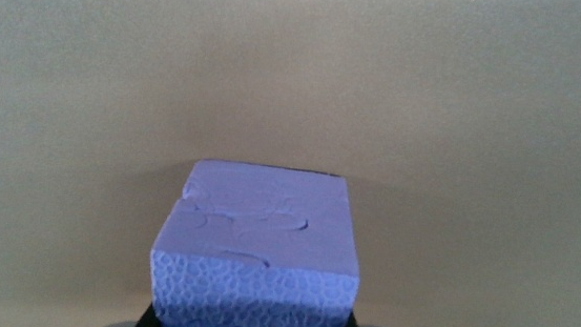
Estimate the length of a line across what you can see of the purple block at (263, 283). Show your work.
Physical size ≈ 5.6 cm
Edge pixels: (151, 270), (355, 294)
Apparent size = √((355 − 151)² + (294 − 270)²) = 205 px
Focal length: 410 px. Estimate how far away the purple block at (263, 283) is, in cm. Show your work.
Distance = focal length × physical size ÷ apparent size = 410 × 5.6 ÷ 205 = 11.2 cm
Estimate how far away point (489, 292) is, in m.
0.188
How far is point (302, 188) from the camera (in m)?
0.149
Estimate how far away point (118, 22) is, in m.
0.140
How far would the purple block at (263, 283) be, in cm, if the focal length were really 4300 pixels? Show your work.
Distance = focal length × physical size ÷ apparent size = 4300 × 5.6 ÷ 205 = 117.5 cm
